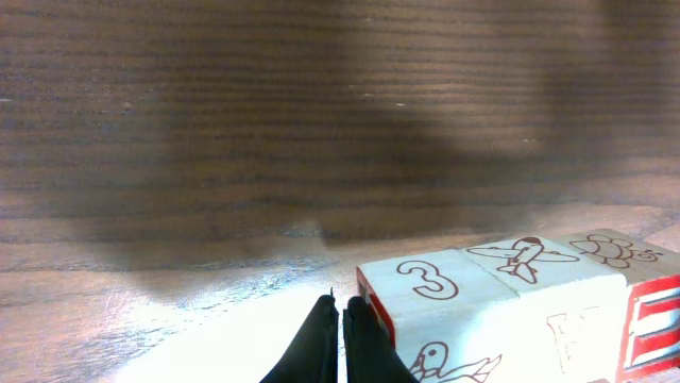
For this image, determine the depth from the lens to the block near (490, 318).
About 8.1 centimeters.
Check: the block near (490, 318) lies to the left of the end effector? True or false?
False.
